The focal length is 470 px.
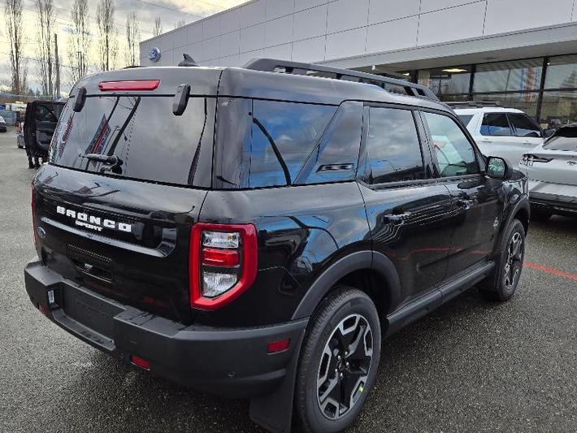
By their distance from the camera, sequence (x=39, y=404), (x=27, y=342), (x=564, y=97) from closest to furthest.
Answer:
(x=39, y=404) → (x=27, y=342) → (x=564, y=97)

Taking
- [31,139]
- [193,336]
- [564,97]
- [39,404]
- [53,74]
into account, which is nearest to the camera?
[193,336]

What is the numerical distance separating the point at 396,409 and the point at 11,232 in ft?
19.1

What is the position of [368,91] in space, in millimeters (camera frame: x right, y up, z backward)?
(465, 733, -2834)

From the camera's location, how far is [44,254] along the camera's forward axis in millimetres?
2760

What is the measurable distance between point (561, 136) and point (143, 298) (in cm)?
725

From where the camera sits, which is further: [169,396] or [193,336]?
[169,396]

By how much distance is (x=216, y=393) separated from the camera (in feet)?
6.86

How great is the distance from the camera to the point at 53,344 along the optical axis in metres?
3.31

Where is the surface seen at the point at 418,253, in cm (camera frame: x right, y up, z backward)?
(80, -23, -299)

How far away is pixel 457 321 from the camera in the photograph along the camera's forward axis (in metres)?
4.11

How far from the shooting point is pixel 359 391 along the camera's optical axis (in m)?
2.61

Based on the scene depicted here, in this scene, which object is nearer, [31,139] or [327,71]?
[327,71]

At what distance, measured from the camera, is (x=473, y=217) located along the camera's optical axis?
3638 millimetres

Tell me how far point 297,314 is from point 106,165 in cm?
123

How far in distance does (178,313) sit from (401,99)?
197cm

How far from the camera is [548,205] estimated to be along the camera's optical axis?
281 inches

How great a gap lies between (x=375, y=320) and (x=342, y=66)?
642 inches

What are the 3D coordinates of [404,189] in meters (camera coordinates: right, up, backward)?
(0.69, 0.16, -2.91)

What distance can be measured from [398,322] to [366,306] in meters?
0.47

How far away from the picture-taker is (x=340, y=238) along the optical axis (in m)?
2.33

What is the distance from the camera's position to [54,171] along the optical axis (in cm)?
273
